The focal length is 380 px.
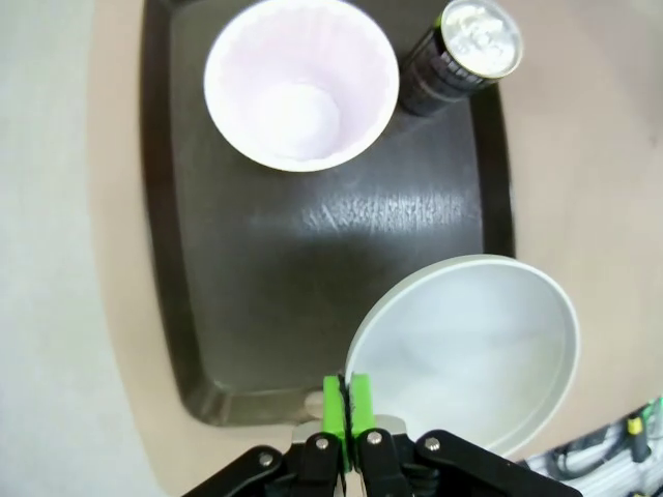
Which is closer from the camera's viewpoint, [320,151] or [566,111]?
[320,151]

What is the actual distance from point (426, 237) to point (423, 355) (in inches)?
5.64

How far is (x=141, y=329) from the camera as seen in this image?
0.29 meters

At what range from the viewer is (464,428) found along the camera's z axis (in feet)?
0.59

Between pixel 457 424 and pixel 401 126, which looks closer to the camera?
pixel 457 424

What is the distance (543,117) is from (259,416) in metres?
0.37

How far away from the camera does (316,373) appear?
309 millimetres

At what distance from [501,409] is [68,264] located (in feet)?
1.15

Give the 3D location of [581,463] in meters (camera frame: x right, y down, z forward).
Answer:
(0.494, 0.413, 0.540)

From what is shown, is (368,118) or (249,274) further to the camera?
(249,274)

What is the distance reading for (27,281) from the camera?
27.8 centimetres

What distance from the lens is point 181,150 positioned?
10.86 inches

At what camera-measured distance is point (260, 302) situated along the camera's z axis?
0.30m

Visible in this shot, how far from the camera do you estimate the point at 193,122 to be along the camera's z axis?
0.899 feet

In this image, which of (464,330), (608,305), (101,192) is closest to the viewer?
(464,330)

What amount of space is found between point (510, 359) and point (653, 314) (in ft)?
1.18

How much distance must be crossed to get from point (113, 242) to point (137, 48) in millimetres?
169

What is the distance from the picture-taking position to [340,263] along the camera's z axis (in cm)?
29.8

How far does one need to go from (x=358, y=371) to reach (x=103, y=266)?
0.787 ft

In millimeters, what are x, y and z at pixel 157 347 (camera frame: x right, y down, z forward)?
(-149, 80, 294)

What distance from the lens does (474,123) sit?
0.959ft

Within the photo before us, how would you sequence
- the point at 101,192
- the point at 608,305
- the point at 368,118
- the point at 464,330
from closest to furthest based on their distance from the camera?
1. the point at 464,330
2. the point at 368,118
3. the point at 101,192
4. the point at 608,305

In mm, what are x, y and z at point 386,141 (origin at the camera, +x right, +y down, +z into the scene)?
(44, -90, 289)
